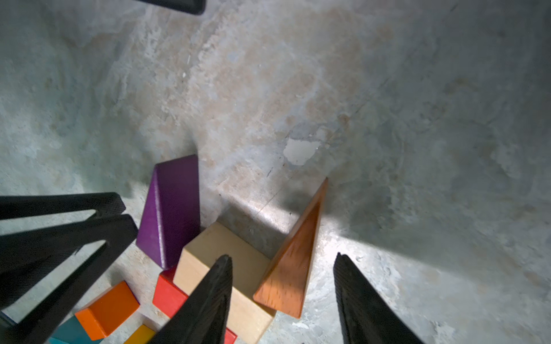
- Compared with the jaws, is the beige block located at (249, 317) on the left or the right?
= left
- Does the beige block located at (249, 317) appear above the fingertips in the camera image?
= no
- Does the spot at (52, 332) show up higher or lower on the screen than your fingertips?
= lower
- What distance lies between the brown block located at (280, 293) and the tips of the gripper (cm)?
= 0.7
